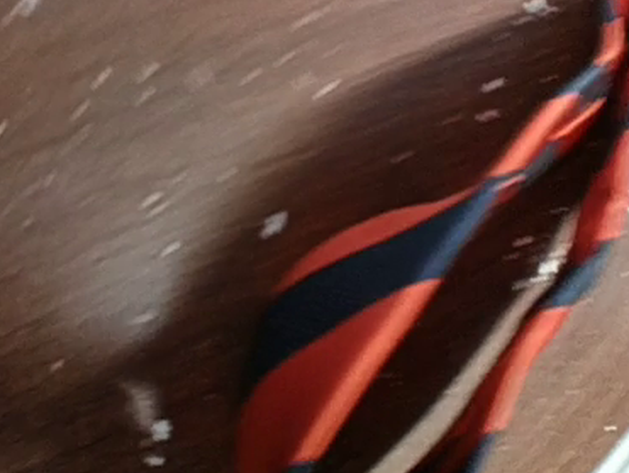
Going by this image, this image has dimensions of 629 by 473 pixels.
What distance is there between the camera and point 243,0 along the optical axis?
116 millimetres

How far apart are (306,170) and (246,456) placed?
62 millimetres

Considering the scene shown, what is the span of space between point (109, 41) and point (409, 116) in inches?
2.98

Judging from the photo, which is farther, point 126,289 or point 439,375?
point 439,375

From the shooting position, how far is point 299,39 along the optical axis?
124 mm

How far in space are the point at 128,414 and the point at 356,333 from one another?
0.051m

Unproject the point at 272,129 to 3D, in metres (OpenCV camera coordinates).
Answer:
(-0.009, -0.023, 0.121)

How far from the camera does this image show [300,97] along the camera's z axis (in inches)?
4.90

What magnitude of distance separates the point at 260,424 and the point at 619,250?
0.166 meters

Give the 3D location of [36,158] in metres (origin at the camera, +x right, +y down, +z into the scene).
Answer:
(-0.051, -0.014, 0.096)

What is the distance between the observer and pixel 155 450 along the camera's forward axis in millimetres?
111

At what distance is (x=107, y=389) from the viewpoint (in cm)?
10.5

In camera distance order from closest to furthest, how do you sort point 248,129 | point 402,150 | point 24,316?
point 24,316 < point 248,129 < point 402,150

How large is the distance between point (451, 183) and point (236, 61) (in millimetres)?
67

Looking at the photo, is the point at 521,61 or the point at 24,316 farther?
the point at 521,61

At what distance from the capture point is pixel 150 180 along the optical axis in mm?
108

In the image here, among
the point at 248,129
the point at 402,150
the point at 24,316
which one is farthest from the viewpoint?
the point at 402,150

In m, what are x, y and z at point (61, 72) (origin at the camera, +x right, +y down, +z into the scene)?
(-0.047, -0.031, 0.097)

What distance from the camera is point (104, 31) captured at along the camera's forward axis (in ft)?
0.330

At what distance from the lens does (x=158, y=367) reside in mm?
111

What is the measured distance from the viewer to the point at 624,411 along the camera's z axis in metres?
0.216

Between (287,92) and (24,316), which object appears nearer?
(24,316)
